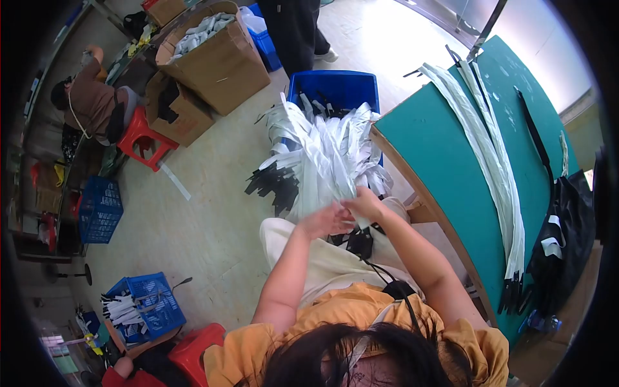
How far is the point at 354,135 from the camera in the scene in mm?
675

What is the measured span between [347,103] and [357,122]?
32.9cm

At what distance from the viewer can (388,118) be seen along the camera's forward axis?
41.9 cm

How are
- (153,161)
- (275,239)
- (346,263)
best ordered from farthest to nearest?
(153,161) > (275,239) > (346,263)

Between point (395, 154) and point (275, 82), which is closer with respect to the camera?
point (395, 154)

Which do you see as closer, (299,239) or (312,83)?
(299,239)

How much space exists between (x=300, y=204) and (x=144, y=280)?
1363 mm

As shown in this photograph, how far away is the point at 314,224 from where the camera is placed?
0.441 metres

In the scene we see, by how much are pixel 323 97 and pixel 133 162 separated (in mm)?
1807

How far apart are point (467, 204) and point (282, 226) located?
52.8cm

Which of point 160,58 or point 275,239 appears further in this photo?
point 160,58

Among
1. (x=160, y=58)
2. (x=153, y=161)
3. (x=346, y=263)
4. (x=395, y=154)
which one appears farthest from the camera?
(x=153, y=161)

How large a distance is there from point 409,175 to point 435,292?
10.50 inches

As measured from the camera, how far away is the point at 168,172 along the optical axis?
127.9cm

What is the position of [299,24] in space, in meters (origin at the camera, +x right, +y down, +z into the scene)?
(-0.036, -0.702, 0.583)

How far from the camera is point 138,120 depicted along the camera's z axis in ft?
3.004

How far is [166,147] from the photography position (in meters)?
1.251

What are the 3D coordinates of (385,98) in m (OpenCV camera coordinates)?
(0.515, -0.648, 1.139)

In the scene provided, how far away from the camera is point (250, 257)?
114.0 centimetres

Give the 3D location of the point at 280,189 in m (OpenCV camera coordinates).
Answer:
(-0.106, -0.022, 0.741)

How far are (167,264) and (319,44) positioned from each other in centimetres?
190.2

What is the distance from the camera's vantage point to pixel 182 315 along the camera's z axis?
1.112 metres

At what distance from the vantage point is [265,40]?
1.010 meters
